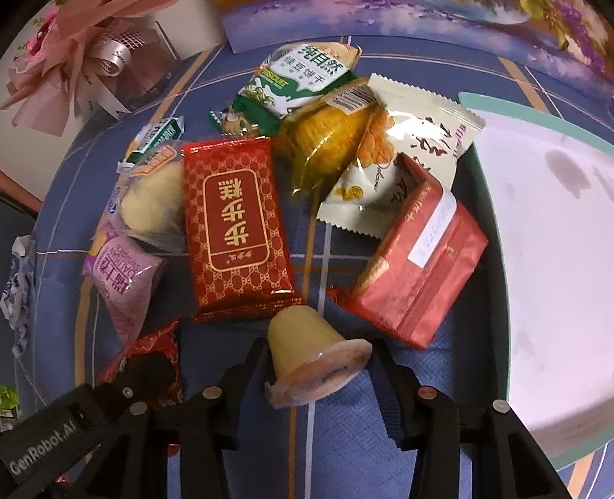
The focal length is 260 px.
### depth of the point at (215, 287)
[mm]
123 mm

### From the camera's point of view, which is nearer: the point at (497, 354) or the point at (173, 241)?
the point at (497, 354)

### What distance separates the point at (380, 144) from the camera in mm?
109 mm

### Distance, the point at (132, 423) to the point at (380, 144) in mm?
145 mm

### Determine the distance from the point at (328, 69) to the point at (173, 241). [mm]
146 mm

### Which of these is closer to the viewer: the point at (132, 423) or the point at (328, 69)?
the point at (132, 423)

